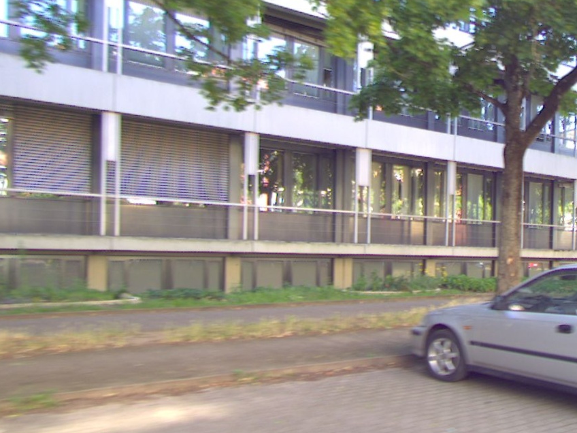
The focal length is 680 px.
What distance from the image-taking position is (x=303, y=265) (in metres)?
21.2

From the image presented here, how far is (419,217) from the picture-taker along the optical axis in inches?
937

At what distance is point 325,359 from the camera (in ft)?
24.8

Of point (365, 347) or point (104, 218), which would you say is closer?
point (365, 347)

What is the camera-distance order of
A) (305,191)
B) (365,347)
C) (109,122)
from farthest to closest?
(305,191), (109,122), (365,347)

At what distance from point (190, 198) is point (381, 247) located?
6362mm

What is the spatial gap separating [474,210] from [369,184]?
617 cm

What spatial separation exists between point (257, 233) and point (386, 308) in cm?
682

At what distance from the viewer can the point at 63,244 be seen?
54.1 ft

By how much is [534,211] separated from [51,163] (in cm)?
1868

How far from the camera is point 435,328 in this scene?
7.40 m

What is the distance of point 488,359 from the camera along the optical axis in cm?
659

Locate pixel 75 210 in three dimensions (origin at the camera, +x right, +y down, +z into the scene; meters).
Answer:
(-5.20, -0.13, 17.96)

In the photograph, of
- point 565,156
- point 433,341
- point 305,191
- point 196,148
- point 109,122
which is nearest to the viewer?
point 433,341

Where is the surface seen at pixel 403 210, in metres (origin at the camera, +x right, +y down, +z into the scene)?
(4.08, -0.21, 23.72)

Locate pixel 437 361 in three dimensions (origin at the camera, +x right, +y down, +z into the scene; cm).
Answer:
(163, 153, 720)

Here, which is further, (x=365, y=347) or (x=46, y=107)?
(x=46, y=107)

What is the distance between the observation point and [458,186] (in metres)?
25.2

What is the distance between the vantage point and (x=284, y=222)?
20957 mm

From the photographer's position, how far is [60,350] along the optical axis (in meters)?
8.01

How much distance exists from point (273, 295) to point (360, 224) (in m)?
8.81

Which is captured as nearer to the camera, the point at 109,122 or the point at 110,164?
the point at 109,122

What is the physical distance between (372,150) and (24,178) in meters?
10.6
